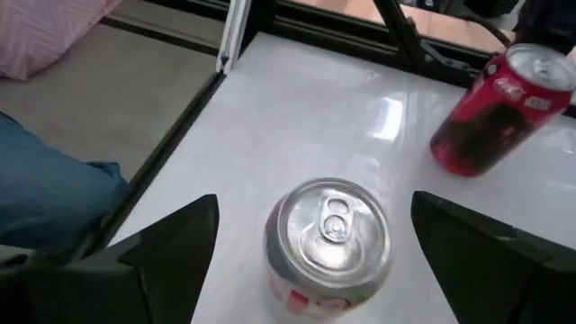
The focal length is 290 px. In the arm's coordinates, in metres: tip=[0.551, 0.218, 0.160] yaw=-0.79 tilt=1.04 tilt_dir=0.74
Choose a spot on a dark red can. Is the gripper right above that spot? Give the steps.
Dark red can: pixel (494, 115)
Spot straight below the gripper: (306, 244)
Error right in the image ≈ 0.169 m
Error up in the image ≈ 0.132 m
Image right, in the arm's axes = (cos(yaw), sin(yaw)) = (cos(-0.79), sin(-0.79)) = (0.704, -0.710)
Image up, in the arm's axes = (-sin(yaw), cos(yaw)) = (0.710, 0.704)
Move = error right · image right + error up · image up = 0.169 · (0.704, -0.710) + 0.132 · (0.710, 0.704) = (0.213, -0.027) m
Goal = tip + move = (0.551, 0.218) + (0.213, -0.027) = (0.764, 0.191) m
Length of the move = √(0.213² + (-0.027)²) = 0.215 m
Lined up (within 0.02 m)? 0.215 ≥ 0.02, so no
